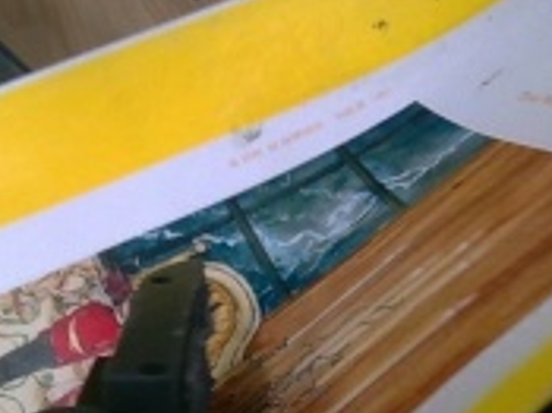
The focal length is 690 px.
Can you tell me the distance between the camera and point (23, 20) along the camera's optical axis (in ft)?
0.892

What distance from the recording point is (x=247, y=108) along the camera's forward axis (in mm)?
166

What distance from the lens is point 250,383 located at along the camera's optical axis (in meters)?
0.110

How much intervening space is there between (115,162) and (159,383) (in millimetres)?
94

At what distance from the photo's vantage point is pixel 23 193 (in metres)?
0.153

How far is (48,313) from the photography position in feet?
0.445

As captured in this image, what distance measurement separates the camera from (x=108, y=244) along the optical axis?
145 mm

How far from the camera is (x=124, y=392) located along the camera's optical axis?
0.234 ft

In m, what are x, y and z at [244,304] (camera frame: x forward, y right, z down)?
(0.132, -0.006, 0.019)

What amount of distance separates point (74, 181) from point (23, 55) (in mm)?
127

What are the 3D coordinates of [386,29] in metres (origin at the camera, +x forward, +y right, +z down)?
(0.177, 0.027, -0.044)

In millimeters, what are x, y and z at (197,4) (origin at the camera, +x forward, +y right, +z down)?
(270, -30, -77)

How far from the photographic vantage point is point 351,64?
0.171m

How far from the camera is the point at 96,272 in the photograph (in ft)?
0.465
